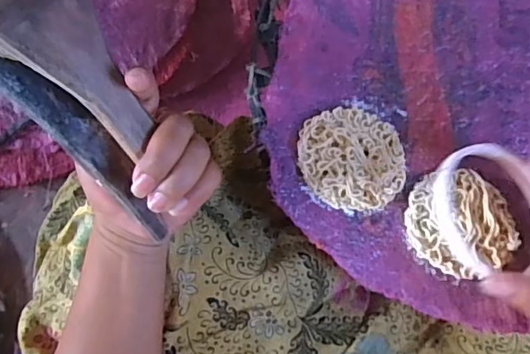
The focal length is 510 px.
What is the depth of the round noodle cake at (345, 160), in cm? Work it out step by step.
Endpoints: (296, 161), (406, 161)
True size ~ 8.1 cm
Size in the image = 406 - 296 = 110 px
Depth = focal length * true size / size in the image = 510 * 8.1 / 110 = 37.6 cm
